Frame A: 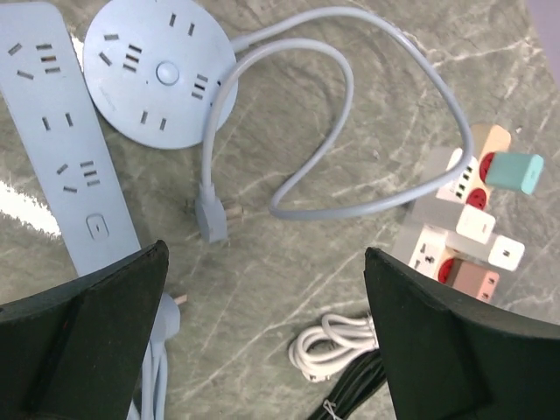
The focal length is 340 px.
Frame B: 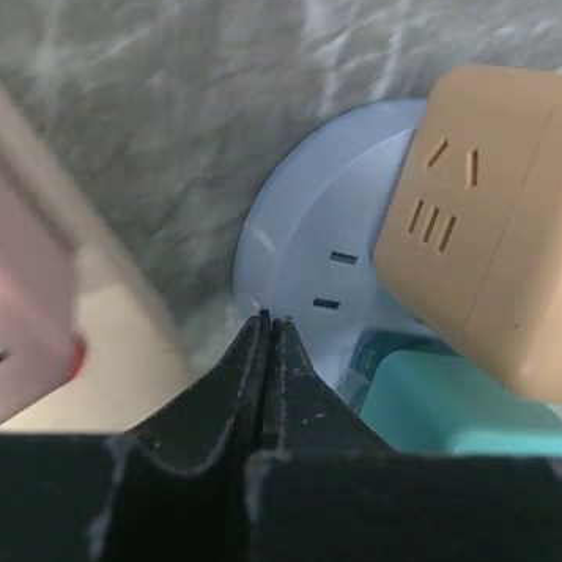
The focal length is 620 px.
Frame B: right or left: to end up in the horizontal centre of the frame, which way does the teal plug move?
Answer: left
